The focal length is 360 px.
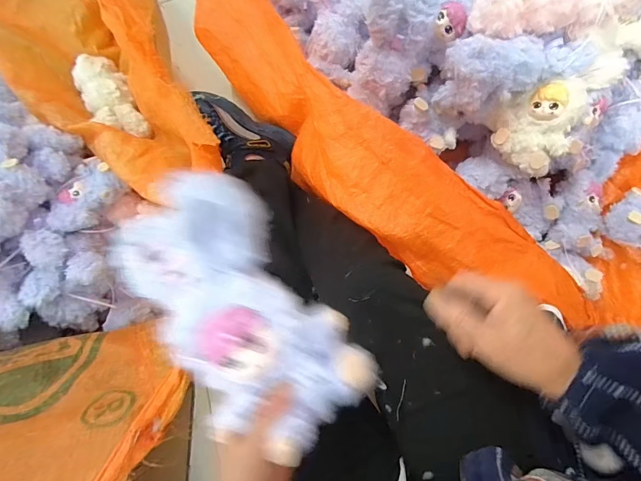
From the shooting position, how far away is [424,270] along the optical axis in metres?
0.448

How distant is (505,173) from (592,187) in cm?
15.8

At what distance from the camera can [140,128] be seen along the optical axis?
83.5cm

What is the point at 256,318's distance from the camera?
0.899 ft

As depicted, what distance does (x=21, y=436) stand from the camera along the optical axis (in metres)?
0.495

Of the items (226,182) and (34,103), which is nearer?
(226,182)

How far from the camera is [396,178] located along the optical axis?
41.0 cm

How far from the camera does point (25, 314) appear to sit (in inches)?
27.16

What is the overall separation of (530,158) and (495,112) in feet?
0.309

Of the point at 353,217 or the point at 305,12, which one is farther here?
the point at 305,12

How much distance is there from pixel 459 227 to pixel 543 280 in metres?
0.138

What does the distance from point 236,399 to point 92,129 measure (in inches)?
27.39

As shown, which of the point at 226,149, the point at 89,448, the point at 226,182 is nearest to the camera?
the point at 226,182

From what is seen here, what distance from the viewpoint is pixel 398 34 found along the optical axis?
0.525 metres

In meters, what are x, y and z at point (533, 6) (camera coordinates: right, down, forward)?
(0.299, -0.327, 0.485)

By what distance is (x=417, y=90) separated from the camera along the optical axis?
0.606 meters

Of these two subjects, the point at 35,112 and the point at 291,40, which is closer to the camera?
the point at 291,40

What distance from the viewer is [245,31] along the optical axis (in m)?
0.659

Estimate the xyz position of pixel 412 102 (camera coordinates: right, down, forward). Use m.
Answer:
(0.154, -0.228, 0.591)

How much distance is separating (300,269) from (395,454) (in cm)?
25.7

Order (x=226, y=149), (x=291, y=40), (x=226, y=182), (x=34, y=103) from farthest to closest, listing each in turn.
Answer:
(x=34, y=103) → (x=226, y=149) → (x=291, y=40) → (x=226, y=182)

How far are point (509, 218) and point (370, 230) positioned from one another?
0.605 ft

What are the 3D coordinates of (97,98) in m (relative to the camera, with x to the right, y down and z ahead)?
(-0.481, -0.309, 0.840)
